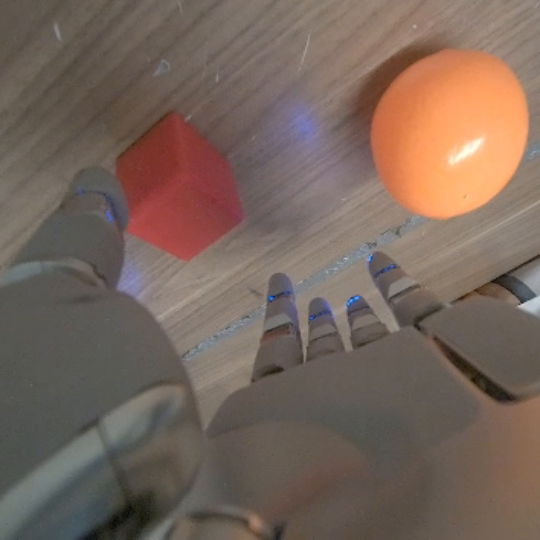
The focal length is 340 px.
Prompt: Turn this photo 90° to the right: does the orange ball end up above or below the red block at pixel 176,179?
Response: Below

Prompt: Which horizontal direction in the camera image points from the orange ball toward the red block at pixel 176,179: left or right?
Response: Left

